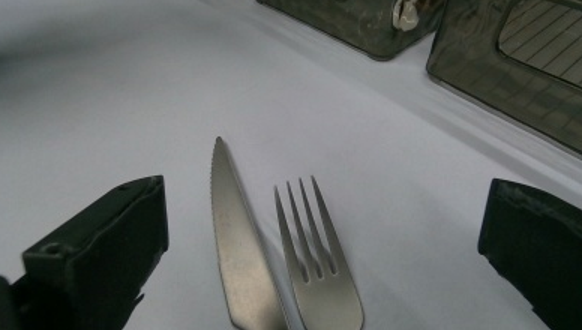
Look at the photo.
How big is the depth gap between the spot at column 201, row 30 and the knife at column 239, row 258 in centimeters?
12.8
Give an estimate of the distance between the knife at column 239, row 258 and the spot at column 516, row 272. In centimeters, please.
9.8
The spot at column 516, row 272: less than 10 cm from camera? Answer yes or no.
Yes
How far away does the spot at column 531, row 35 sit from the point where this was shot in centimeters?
22.3
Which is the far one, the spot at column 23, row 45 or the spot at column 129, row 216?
spot at column 23, row 45
